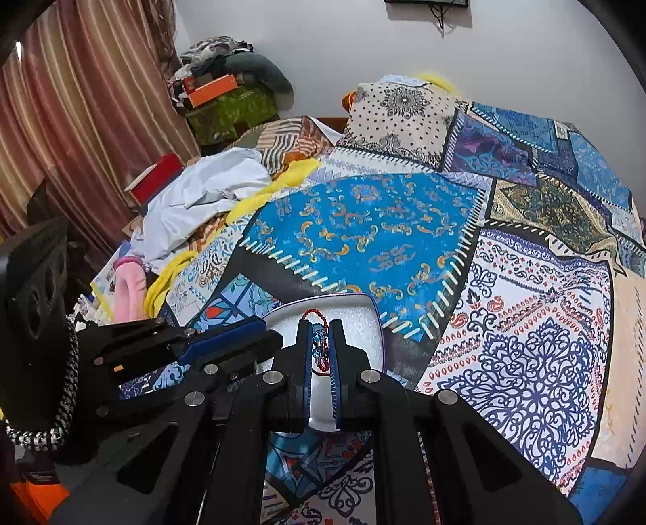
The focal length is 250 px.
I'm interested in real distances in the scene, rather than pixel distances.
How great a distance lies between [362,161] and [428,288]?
0.340 m

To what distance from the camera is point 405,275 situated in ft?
0.683

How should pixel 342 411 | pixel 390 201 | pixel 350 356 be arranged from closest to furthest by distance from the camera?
1. pixel 342 411
2. pixel 350 356
3. pixel 390 201

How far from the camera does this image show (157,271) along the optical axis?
525 mm

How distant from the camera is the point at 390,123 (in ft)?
1.384

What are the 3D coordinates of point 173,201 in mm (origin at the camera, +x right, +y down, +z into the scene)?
(-423, -197, 646)

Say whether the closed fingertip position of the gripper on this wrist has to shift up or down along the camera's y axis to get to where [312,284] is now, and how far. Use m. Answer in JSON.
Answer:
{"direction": "up", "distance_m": 0.022}

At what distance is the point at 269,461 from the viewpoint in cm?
13.3

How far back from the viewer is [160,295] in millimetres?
476

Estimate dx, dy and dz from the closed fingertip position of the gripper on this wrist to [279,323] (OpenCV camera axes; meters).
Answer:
(-0.028, 0.006, 0.055)

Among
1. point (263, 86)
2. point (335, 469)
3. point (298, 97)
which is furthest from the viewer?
point (298, 97)

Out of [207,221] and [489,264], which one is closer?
[489,264]

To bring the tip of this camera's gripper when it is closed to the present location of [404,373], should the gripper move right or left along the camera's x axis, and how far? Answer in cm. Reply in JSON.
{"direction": "right", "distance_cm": 6.4}

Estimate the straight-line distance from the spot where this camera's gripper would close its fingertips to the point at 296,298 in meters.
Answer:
0.086

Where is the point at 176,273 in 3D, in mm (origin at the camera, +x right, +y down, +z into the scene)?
(-306, 13, 494)

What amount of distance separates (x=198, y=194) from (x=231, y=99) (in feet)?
3.039

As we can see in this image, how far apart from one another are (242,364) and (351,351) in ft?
0.191

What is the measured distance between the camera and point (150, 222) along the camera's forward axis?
2.086 ft

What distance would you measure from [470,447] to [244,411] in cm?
6.9

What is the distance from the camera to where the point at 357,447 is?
13.3 centimetres

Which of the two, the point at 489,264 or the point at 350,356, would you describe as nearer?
the point at 350,356

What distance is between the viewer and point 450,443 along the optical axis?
4.7cm

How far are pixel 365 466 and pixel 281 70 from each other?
1793 millimetres

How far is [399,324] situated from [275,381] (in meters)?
0.136

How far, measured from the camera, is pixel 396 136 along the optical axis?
1.371ft

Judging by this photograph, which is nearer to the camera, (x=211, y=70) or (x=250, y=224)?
(x=250, y=224)

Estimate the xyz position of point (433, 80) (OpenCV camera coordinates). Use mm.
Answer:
(606, -955, 905)
